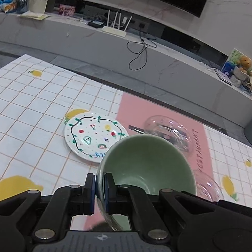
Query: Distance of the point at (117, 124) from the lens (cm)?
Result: 46.2 cm
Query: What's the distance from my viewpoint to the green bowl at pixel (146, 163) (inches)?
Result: 7.4 in
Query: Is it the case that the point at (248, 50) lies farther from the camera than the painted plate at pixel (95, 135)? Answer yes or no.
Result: yes
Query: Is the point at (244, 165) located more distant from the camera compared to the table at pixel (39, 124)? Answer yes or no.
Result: yes
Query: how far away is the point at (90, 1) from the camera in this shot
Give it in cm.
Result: 139.8 cm
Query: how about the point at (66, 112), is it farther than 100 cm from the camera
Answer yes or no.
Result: no
